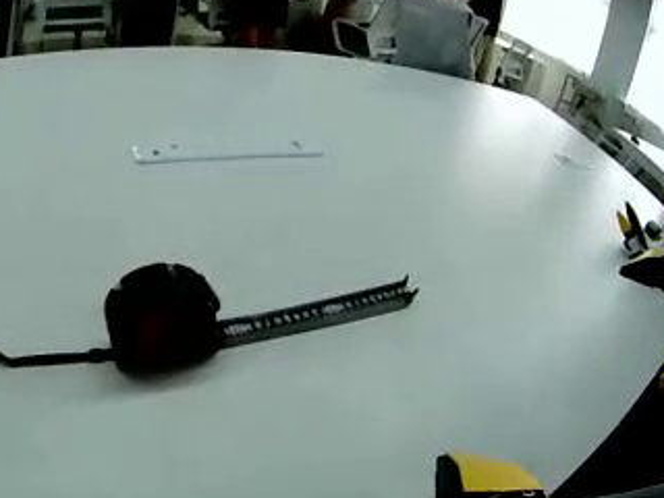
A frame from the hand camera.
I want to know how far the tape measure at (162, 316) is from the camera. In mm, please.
292
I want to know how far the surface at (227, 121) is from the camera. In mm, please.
687
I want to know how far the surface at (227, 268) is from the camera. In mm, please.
428
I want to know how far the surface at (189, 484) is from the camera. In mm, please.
258
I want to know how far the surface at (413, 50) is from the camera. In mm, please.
1718
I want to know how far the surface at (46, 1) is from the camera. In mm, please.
2167
